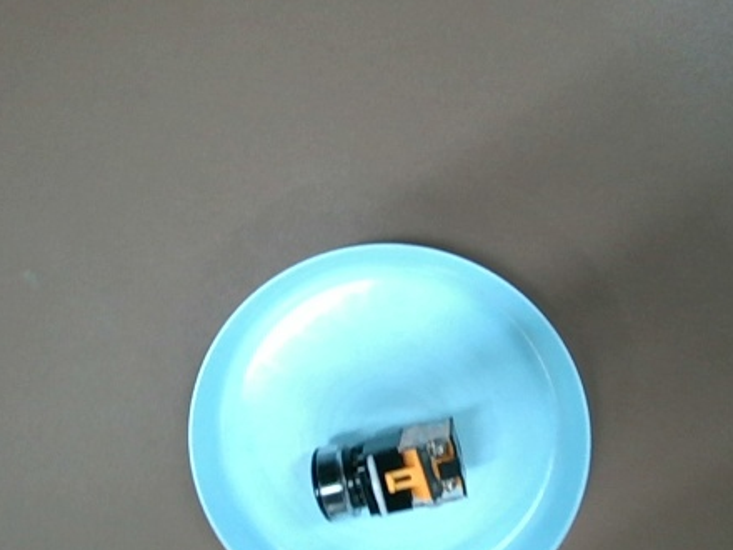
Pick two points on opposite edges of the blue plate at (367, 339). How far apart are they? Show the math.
Actual span: about 18.3 cm
Edges: (214, 526), (566, 350)
Apparent span = sqrt((566 - 214)^2 + (526 - 350)^2) = 394 px
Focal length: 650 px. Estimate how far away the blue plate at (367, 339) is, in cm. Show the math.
Depth = focal length * actual span / apparent span = 650 * 18.3 / 394 = 30.2 cm
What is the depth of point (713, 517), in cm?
31.8
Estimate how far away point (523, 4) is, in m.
0.28
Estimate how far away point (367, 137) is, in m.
0.29
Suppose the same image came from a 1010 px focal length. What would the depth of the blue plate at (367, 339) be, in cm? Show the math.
Depth = focal length * actual span / apparent span = 1010 * 18.3 / 394 = 46.9 cm
